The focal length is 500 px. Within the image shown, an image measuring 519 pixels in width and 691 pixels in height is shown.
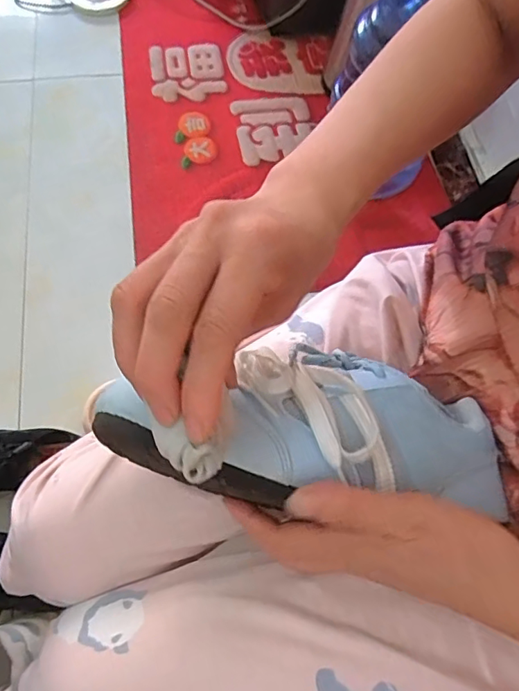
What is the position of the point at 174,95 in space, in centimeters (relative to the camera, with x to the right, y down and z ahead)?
(-18.7, -52.3, 102.2)

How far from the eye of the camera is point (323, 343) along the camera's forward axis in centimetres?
37.6

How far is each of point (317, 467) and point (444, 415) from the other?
87 mm

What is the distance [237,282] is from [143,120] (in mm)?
914

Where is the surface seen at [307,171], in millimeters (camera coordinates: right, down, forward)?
(21, -90, 267)

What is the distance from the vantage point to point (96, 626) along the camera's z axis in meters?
0.285

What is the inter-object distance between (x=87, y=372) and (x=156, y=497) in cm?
49.8

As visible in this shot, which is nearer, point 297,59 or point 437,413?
point 437,413

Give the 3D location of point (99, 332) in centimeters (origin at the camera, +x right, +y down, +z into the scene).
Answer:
(-28.0, -2.1, 81.2)

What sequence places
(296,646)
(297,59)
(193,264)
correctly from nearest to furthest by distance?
(193,264), (296,646), (297,59)

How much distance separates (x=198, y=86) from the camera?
1.035 metres

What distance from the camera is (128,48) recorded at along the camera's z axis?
1.078 metres

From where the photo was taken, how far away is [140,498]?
31.1 cm

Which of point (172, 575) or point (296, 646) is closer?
point (296, 646)

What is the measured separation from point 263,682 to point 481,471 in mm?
167

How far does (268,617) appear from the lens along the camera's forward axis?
0.953 feet

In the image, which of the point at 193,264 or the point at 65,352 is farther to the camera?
the point at 65,352

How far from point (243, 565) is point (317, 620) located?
0.190 ft

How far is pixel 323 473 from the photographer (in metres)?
0.256

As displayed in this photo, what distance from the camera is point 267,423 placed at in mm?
254

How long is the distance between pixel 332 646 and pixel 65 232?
0.782 meters

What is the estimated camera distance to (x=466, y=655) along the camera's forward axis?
294 mm

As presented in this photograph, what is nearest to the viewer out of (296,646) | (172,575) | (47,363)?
(296,646)
